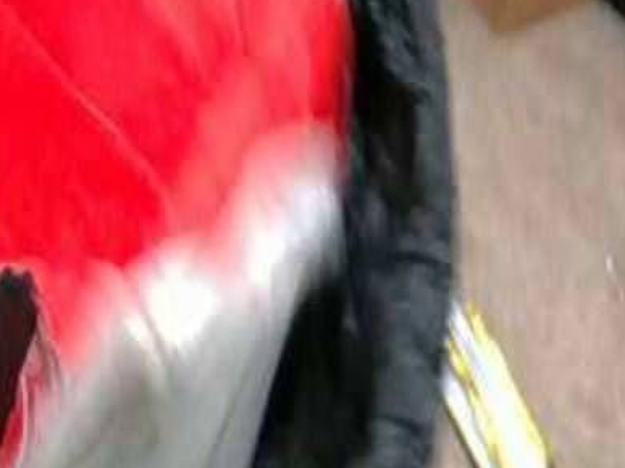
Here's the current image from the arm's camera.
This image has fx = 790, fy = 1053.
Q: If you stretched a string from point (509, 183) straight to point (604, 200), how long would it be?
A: 14.0 cm
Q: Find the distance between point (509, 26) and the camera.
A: 103.0 cm
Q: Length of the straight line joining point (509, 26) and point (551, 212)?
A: 26.9 cm
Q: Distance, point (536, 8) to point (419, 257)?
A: 99.2 cm
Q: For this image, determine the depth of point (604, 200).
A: 89.2 cm
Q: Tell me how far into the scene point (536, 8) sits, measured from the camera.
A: 106.6 cm
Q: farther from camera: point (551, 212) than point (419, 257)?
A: yes
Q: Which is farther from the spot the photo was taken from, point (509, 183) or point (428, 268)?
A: point (509, 183)
